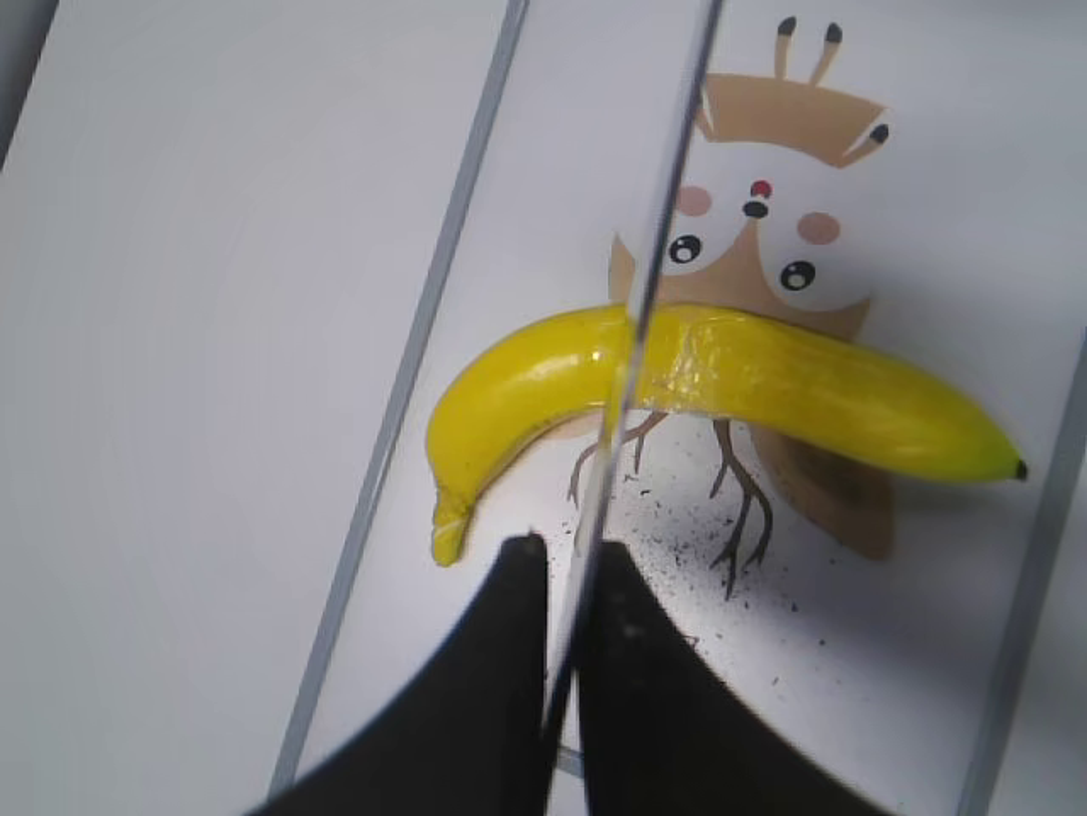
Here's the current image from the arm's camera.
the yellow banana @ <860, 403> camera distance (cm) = 24
